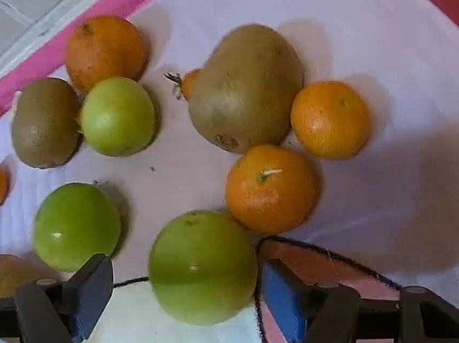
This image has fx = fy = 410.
**Question:** Which way across the photo must the green fruit at column 203, row 264 be dragged so that it reaches the orange at column 272, row 187? Answer right or left.
**Answer:** right

**Question:** Does the green fruit at column 203, row 264 exceed the width that fits between gripper fingers opened to 23 mm? (Y/N)
**Answer:** Y

**Question:** Quick check: is the orange at column 272, row 187 more than 86 mm wide? (Y/N)
**Answer:** N

**Question:** Can you confirm whether the kiwi at column 242, row 95 is narrower than 61 mm? (Y/N)
**Answer:** Y

**Question:** Answer down or up: on screen, which way is the green fruit at column 203, row 264 from the kiwi at column 242, row 95?
**Answer:** down

